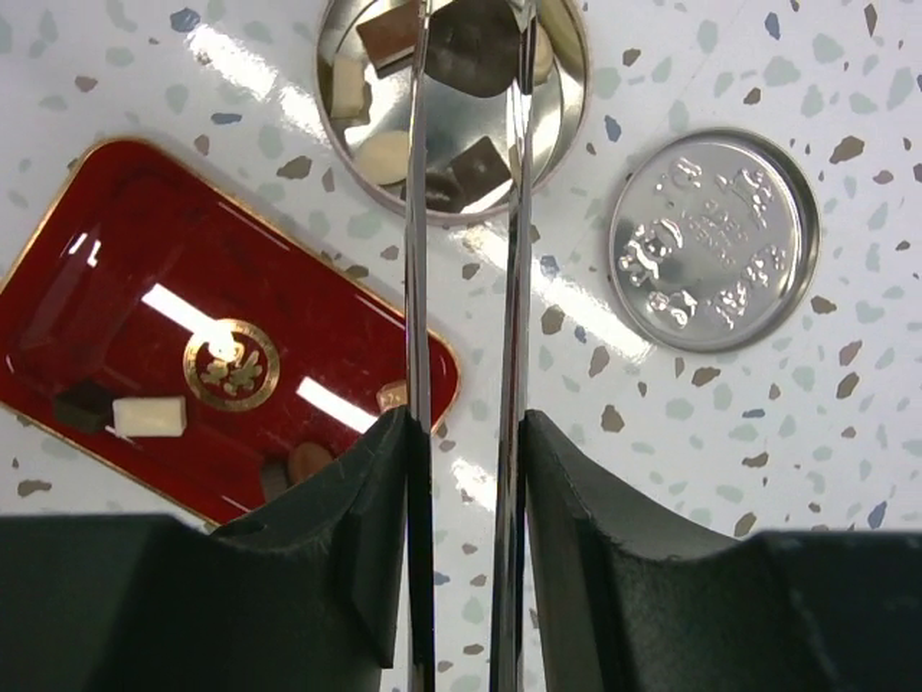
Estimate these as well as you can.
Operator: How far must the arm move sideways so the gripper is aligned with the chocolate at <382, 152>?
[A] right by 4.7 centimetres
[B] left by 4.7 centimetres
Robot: [B]
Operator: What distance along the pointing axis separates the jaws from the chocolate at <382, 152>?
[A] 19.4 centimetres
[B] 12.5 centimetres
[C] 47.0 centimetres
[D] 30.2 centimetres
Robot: [A]
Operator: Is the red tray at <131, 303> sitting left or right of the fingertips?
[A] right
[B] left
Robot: [B]
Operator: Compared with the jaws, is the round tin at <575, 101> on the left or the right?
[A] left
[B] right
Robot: [B]
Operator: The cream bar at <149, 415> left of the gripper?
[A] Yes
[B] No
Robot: [A]
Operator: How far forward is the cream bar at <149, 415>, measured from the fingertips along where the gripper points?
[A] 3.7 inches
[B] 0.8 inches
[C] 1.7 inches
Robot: [A]
